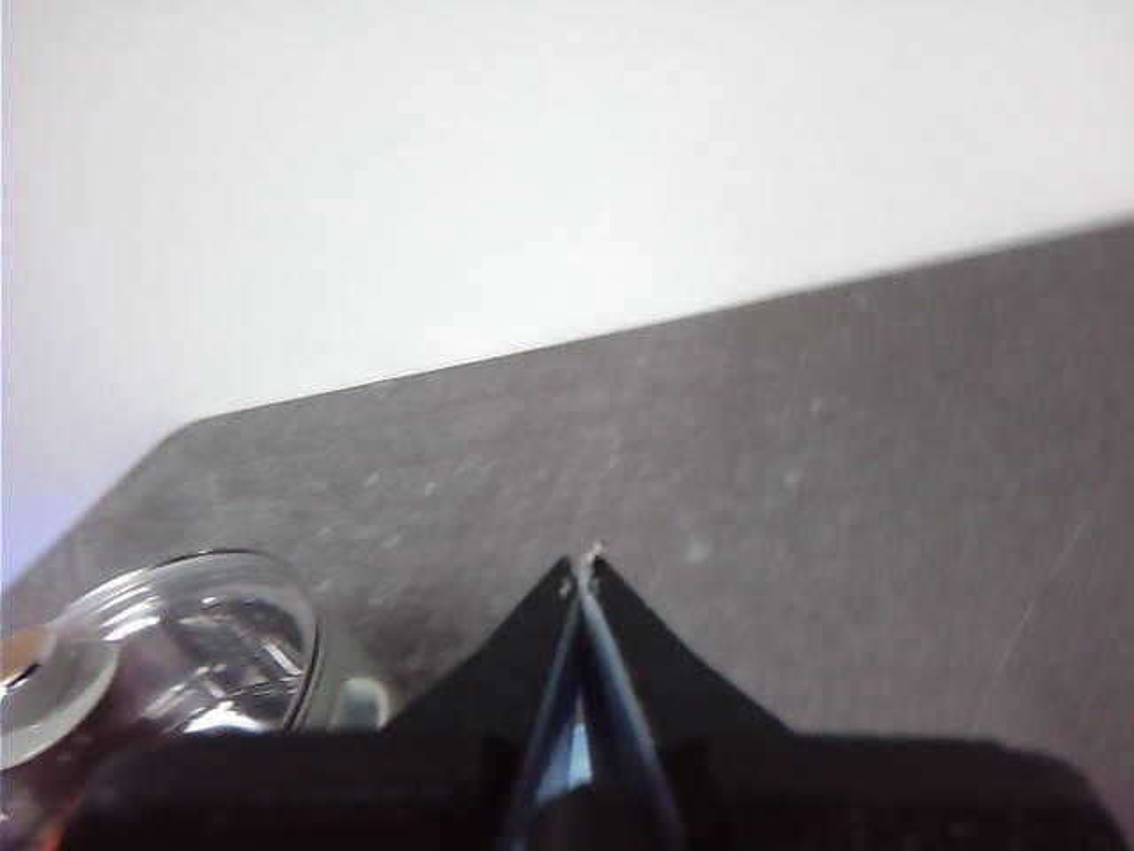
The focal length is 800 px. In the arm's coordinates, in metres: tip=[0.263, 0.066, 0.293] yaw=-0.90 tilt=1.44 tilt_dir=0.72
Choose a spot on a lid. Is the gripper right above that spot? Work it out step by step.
Lid: at (195, 640)
Where the gripper would land: below the image
Error right in the image ≈ -0.292 m
Error up in the image ≈ 0.243 m
Image right, in the arm's axes = (cos(yaw), sin(yaw)) = (cos(-0.90), sin(-0.90)) = (0.622, -0.783)
Image up, in the arm's axes = (-sin(yaw), cos(yaw)) = (0.783, 0.622)
Move = error right * image right + error up * image up = -0.292 * (0.622, -0.783) + 0.243 * (0.783, 0.622) = (0.009, 0.380) m
Goal = tip + move = (0.263, 0.066) + (0.009, 0.380) = (0.272, 0.446) m
Length of the move = sqrt(0.009^2 + 0.380^2) = 0.380 m
Lined up (within 0.02 m)? 0.380 >= 0.02, so no
